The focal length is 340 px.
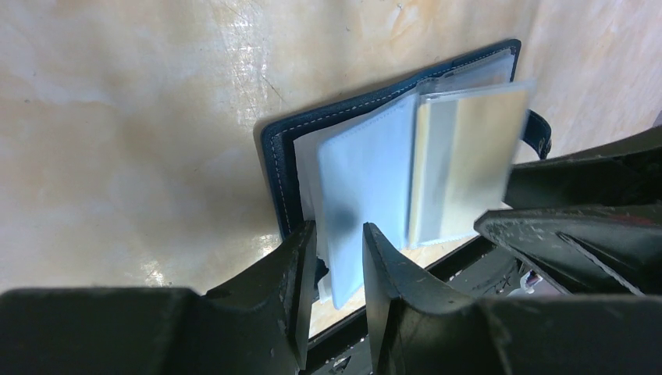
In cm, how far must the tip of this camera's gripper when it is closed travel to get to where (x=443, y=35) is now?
10.0

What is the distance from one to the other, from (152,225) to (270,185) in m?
0.042

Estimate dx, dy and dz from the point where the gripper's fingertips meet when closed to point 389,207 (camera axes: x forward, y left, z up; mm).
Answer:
(18, -26, 9)

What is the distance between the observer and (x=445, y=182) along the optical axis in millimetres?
178

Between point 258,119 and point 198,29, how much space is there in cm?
3.3

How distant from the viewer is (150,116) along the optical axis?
95 millimetres

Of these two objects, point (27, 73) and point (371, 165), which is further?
point (371, 165)

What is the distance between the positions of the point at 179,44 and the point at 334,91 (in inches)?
2.23

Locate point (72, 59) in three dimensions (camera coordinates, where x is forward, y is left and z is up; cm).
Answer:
(7.9, 6.3, 3.0)

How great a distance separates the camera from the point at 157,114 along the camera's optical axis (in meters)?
0.096

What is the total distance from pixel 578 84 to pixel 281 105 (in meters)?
0.268

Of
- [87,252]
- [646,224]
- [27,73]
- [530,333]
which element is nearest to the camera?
[530,333]

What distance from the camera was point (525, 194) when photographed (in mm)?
190

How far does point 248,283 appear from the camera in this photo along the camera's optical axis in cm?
8.0

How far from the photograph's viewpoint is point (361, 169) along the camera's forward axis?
0.141 meters

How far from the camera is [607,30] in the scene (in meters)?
0.257

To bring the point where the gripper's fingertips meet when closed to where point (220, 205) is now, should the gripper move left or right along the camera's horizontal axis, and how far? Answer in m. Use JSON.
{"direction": "left", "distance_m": 0.042}

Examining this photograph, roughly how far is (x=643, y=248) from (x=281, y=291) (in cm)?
15.6

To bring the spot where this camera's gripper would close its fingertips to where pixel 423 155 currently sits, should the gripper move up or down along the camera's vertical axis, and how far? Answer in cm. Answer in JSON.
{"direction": "up", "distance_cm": 3.5}

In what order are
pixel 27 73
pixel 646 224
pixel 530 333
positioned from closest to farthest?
pixel 530 333 → pixel 27 73 → pixel 646 224

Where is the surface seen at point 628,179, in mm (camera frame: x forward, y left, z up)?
(167, -146, 4)

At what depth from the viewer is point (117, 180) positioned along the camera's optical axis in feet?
0.319

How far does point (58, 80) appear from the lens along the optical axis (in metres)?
0.080

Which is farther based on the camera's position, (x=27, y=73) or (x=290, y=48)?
(x=290, y=48)

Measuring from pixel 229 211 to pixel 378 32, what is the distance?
0.088 metres

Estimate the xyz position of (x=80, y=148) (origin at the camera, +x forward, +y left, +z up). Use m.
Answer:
(0.088, 0.068, 0.010)

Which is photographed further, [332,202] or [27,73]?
[332,202]
